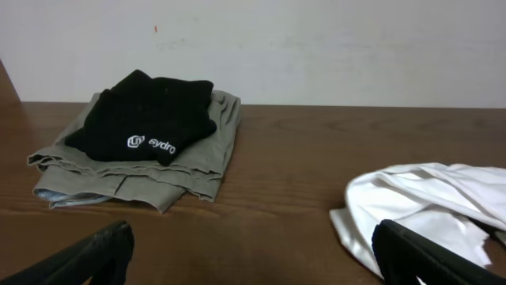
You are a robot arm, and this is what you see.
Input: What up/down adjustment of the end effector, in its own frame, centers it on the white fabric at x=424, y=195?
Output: Shift 4.0 inches down.
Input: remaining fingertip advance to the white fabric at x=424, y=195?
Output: 6.1 inches from the fingertips.
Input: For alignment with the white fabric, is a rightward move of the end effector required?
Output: Yes
